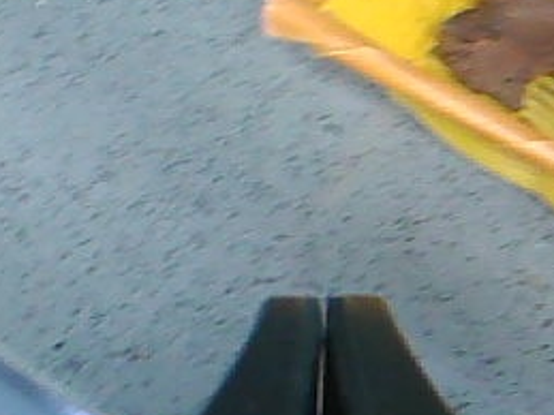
Question: Please tell me the depth of the surface at (537, 165) as seen from the camera. Give it in millimetres. Roughly is fine.
Answer: 261

Question: Tell me the distance between the camera and the surface at (296, 401). Give it in millimetres. Roughly is fine.
Answer: 91

Question: How far are the surface at (270, 133) and the surface at (445, 349) from each other? Give it in millimetres. Roughly is fine.
Answer: 92

